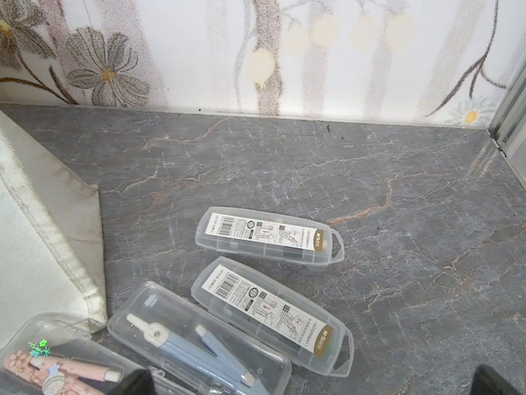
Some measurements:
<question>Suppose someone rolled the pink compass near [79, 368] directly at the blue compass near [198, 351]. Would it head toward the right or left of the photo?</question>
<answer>right</answer>
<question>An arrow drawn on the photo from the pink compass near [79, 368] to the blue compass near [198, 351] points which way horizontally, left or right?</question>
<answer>right</answer>
